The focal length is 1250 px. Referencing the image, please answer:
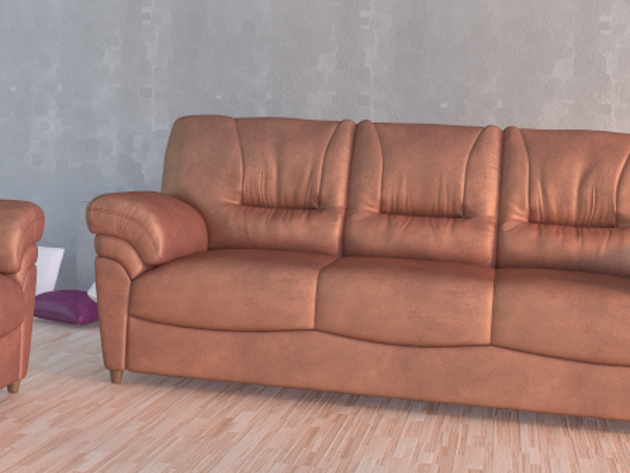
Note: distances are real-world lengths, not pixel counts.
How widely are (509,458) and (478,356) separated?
1.65ft

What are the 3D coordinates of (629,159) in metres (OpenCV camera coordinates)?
(1.13, -0.28, 4.70)

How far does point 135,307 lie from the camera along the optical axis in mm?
4211

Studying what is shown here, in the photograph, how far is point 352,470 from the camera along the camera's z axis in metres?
3.35

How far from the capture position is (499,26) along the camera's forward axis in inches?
225

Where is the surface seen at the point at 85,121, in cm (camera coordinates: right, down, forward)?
(-112, -56, 602)

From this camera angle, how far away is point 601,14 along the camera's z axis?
18.5 ft

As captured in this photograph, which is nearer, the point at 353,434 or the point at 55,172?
the point at 353,434

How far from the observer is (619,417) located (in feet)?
13.2

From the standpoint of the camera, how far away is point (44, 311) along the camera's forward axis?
5.53 meters

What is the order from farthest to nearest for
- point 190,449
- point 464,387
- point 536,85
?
point 536,85, point 464,387, point 190,449

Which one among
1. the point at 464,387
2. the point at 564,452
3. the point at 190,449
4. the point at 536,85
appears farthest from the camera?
the point at 536,85

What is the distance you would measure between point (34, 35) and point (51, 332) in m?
1.61

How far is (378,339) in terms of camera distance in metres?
4.10

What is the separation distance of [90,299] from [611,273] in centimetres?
228

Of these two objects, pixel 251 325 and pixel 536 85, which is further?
pixel 536 85

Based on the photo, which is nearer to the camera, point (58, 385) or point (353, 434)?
point (353, 434)

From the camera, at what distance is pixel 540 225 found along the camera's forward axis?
4.69m

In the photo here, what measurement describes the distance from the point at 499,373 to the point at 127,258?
4.18 ft

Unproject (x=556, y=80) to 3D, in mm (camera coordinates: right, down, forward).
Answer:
(1063, -694, 5688)

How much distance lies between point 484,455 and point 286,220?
1.42 metres

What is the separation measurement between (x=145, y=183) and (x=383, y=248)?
172 centimetres

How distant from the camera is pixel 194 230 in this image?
464cm
